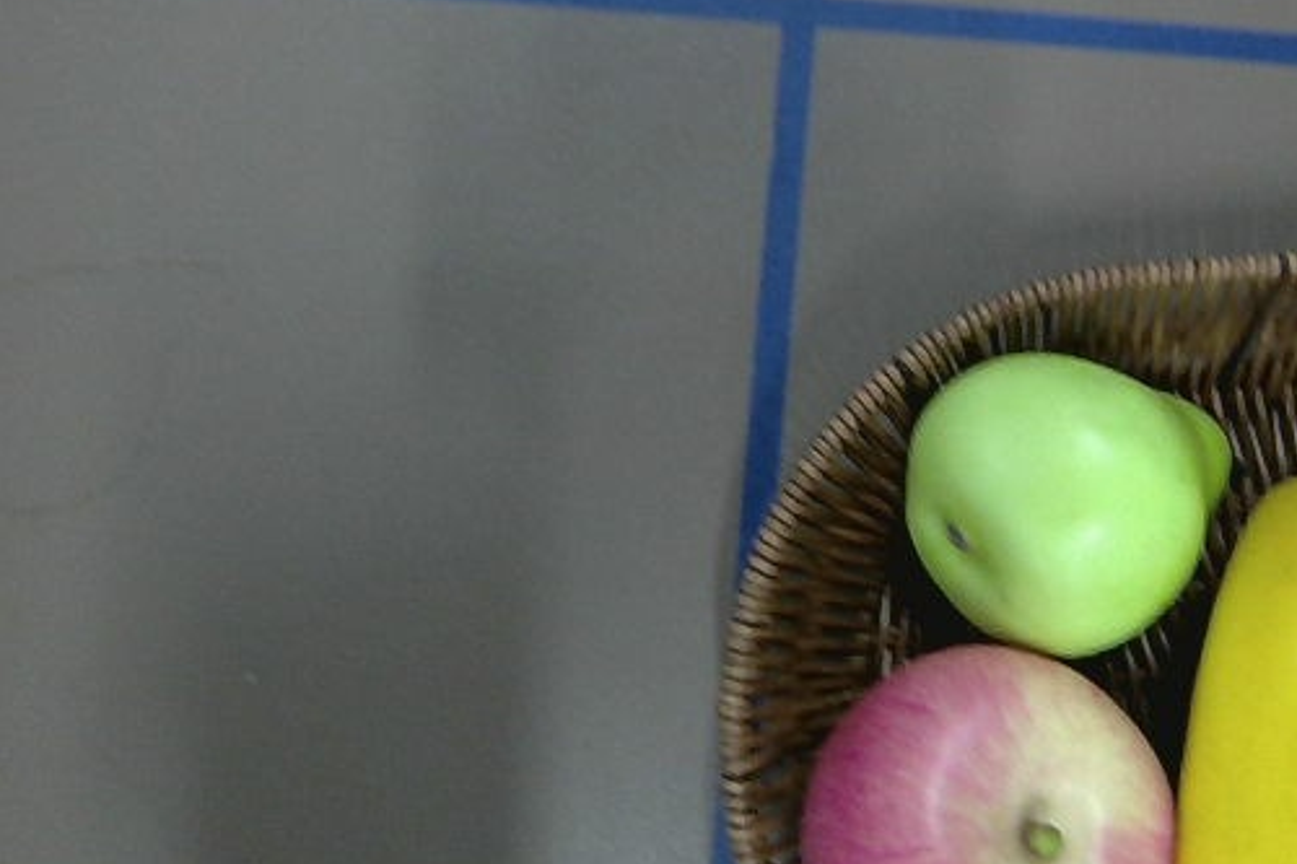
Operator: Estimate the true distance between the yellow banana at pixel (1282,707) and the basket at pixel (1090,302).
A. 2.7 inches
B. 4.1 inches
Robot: B
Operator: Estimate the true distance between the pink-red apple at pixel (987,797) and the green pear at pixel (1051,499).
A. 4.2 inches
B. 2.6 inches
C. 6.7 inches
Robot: B
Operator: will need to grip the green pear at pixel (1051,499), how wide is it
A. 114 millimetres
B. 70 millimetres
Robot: B
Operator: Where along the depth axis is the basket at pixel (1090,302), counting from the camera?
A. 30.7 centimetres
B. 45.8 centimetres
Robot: A
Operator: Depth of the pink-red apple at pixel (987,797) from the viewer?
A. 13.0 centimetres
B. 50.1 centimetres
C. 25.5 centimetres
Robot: C
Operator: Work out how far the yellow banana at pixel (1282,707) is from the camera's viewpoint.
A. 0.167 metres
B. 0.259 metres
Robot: B
